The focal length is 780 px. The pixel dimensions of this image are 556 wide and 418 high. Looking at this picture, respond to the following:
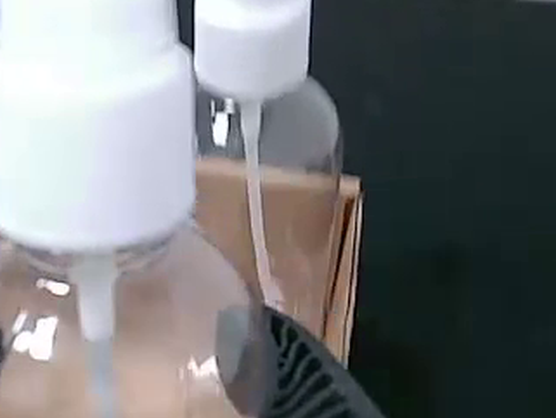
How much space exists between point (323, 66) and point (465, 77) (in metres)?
0.05

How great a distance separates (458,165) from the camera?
0.928 feet

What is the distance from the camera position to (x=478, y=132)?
0.968ft

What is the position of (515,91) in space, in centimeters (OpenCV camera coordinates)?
(8.8, -4.4, 31.3)

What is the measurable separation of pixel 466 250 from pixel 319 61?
0.345 feet

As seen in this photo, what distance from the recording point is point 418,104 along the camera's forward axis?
0.998 feet

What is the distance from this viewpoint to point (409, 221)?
26.4cm

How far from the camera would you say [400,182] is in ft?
0.90

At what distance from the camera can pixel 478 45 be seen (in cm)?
33.2

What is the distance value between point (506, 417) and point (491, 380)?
1.1cm

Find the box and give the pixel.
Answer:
(307,212)

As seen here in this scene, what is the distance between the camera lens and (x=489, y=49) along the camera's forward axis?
331mm

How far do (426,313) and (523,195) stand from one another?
0.203ft

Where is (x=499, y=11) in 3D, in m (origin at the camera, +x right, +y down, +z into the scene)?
(0.092, -0.084, 0.350)

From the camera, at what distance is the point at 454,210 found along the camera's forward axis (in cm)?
26.9

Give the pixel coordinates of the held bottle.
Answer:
(85, 117)
